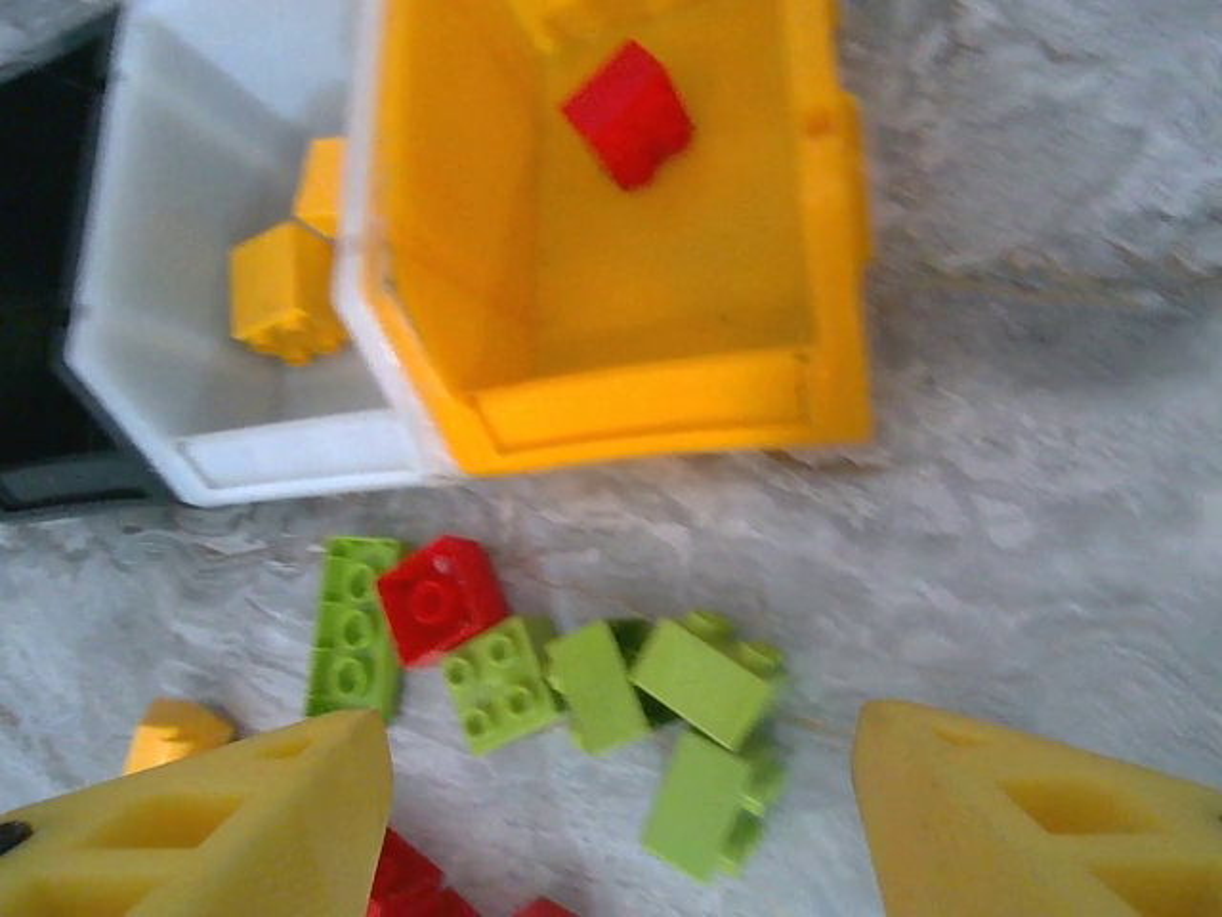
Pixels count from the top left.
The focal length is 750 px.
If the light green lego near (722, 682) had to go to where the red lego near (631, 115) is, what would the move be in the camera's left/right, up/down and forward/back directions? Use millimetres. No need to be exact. Left 22 mm / up 163 mm / forward 47 mm
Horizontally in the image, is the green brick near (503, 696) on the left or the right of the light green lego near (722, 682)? Left
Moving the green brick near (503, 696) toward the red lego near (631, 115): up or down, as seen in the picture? Up
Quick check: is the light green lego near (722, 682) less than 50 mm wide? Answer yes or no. Yes
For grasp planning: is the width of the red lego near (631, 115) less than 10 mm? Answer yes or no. No
